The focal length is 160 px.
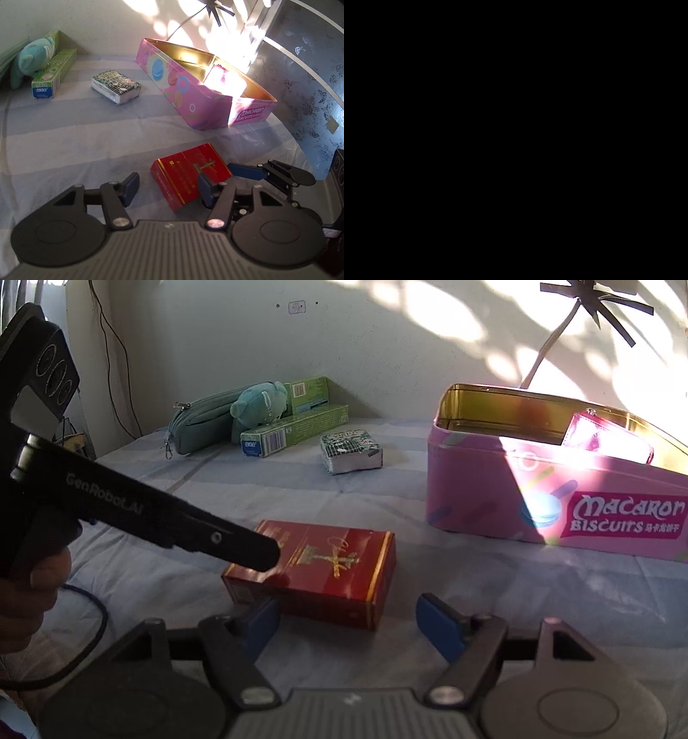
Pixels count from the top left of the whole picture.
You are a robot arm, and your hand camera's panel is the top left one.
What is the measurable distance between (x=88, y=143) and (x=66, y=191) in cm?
10.2

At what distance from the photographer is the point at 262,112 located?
34.9 cm

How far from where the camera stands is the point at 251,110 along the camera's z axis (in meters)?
0.307

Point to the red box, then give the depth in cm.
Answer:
(189, 174), 16.8 cm

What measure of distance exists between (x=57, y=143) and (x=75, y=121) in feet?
0.144

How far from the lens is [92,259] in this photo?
38mm

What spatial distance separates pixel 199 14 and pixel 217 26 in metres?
0.112

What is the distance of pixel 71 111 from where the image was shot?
199mm

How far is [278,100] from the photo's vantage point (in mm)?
571

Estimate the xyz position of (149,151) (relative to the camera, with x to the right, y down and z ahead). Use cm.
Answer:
(-2.3, 1.6, 20.0)

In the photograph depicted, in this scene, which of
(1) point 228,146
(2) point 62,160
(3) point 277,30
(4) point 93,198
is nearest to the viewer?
(4) point 93,198

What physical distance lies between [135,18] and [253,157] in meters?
0.469

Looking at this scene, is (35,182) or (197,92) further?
(197,92)

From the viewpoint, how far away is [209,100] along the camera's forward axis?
0.225 m

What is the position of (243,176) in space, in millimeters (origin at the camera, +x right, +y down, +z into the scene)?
(106, 53, 206)

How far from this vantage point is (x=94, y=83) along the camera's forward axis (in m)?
0.242

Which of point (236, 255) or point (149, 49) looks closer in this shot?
point (236, 255)

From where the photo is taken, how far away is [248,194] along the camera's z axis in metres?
0.087
